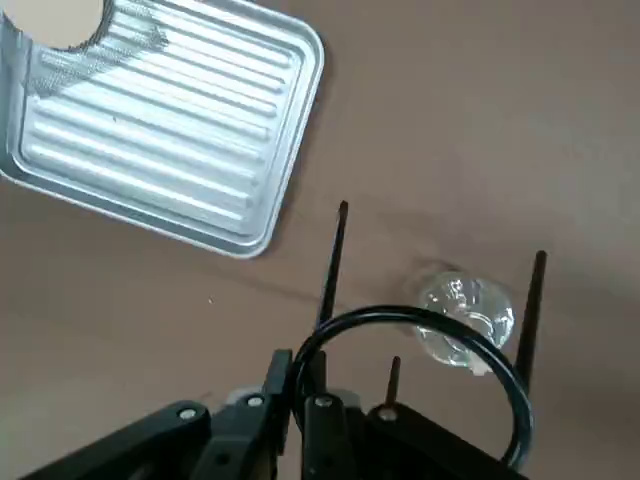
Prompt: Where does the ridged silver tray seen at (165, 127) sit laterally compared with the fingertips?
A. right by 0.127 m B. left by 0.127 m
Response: B. left by 0.127 m

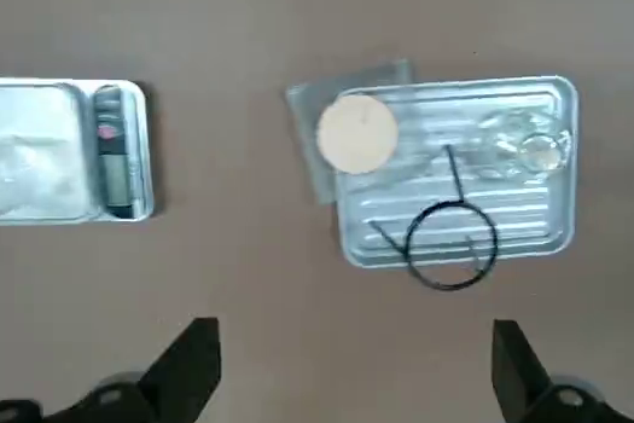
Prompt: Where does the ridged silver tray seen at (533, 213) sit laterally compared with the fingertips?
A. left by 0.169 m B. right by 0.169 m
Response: B. right by 0.169 m

